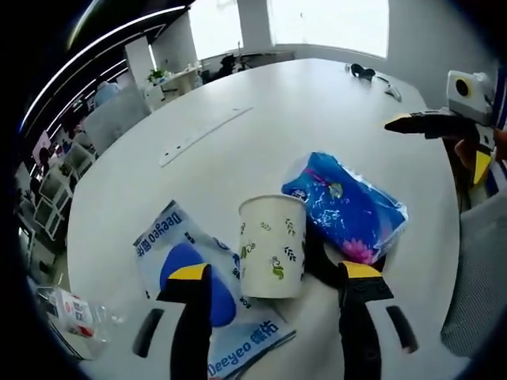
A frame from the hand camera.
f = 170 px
- How wide should I open the fingers to get around the paper cup? Roughly is fine.
- about 5 centimeters
- Find which of the paper cup and the blue tissue pack seen at (361, 219) lies farther from the camera.
- the blue tissue pack
- Report the point-to-point distance between the paper cup seen at (273, 219) and the blue tissue pack seen at (361, 219). Roughly is fine.
- about 10 centimeters
